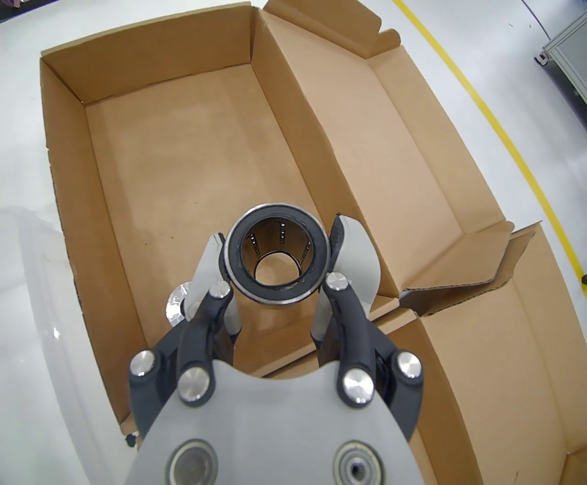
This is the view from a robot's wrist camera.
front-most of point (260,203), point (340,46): Point (260,203).
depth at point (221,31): 22.1 centimeters.
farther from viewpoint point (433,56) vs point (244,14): Point (433,56).
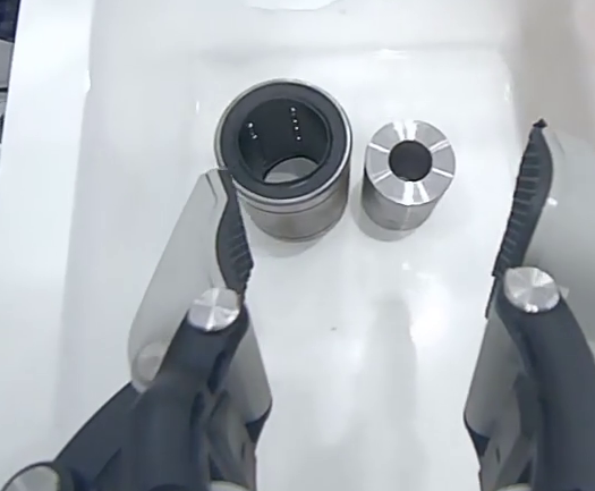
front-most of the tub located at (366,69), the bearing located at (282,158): The bearing.
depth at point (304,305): 26.0 centimeters.
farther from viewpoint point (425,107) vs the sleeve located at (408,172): Point (425,107).
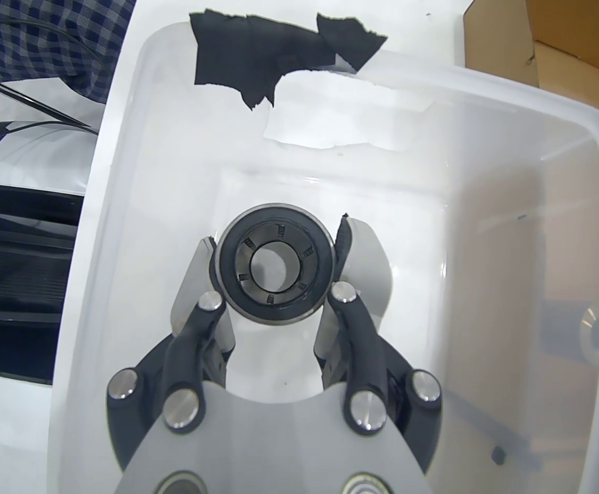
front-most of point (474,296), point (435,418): Point (435,418).
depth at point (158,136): 9.5 centimeters.
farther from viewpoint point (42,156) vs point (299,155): Point (42,156).
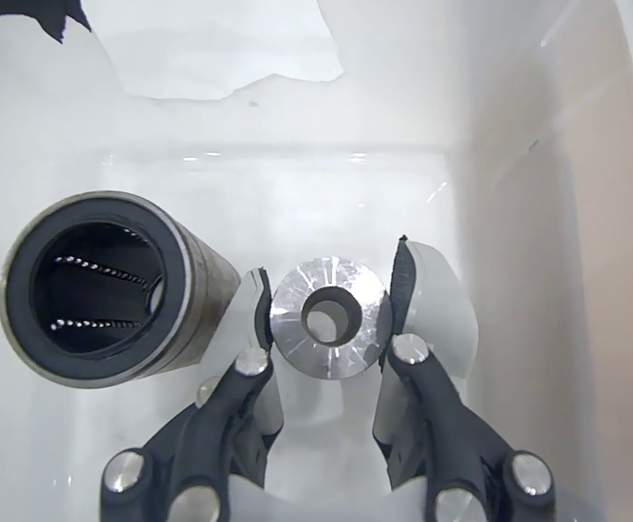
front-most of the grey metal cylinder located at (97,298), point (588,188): Point (588,188).
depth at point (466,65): 11.8 centimeters.
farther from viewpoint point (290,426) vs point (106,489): Point (290,426).
